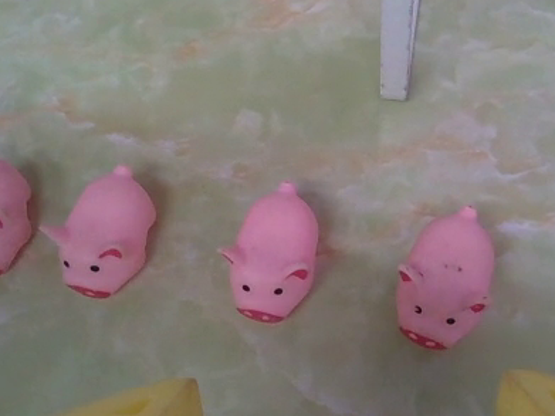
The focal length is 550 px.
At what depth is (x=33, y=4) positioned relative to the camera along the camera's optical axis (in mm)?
309

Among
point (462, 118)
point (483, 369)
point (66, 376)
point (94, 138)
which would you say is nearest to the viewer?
point (483, 369)

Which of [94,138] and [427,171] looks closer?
[427,171]

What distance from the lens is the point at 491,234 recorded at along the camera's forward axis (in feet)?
0.702

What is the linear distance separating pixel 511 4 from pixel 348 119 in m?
0.108

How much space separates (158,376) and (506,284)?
0.135 m

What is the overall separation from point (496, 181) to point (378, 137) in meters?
0.054

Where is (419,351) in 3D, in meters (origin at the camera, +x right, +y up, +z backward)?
(0.052, -0.052, -0.199)

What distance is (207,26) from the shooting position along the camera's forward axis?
0.935ft

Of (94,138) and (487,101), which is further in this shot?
(94,138)

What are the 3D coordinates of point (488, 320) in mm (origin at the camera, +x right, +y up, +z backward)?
(79, -42, -200)

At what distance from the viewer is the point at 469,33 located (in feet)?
0.852

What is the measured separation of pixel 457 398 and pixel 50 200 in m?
0.186

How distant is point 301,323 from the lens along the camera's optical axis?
8.30 inches

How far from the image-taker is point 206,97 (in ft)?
0.868

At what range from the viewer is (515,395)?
84 mm

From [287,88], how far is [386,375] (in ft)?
0.448

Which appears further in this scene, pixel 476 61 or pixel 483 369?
pixel 476 61

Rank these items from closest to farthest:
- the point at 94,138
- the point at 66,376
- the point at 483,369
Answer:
1. the point at 483,369
2. the point at 66,376
3. the point at 94,138

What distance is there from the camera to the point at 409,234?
21.9cm

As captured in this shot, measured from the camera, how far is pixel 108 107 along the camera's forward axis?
27.0cm

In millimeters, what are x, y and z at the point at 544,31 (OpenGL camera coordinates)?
(130, 86, -254)

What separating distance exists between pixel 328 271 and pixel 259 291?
3.5 cm
